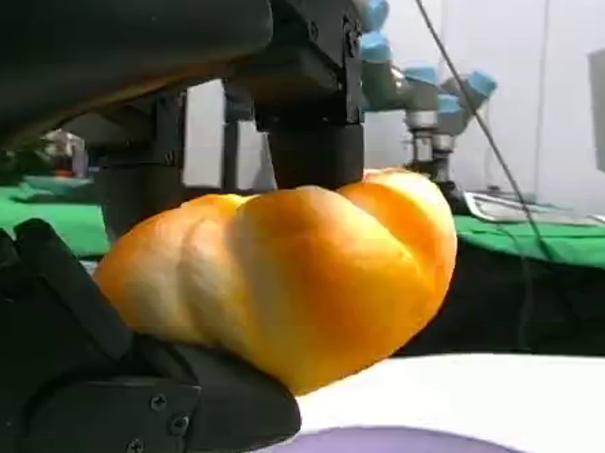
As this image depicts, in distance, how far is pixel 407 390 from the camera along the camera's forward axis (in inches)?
17.54

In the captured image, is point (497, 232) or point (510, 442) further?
point (497, 232)

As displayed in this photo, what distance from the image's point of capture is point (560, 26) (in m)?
2.00

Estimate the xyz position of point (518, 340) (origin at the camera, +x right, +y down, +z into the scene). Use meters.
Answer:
(0.309, 0.164, 0.792)

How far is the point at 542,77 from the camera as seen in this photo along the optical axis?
2021mm

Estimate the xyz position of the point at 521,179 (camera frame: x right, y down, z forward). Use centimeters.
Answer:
(82.0, -18.0, 204.5)

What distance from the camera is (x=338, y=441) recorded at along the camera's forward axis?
0.30m

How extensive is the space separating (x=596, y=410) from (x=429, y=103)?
888 mm

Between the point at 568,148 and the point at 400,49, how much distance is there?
2.433 ft

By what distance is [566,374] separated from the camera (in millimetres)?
496

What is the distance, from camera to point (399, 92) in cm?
119.7

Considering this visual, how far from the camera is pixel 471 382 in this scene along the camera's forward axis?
1.542ft

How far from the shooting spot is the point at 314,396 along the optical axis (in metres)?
0.42

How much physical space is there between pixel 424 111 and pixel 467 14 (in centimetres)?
101.9

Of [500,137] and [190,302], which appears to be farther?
[500,137]

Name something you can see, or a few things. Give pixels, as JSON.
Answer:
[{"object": "loaf", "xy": [282, 283]}]

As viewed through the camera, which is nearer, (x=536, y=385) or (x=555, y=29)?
(x=536, y=385)

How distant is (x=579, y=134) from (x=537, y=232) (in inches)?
57.82
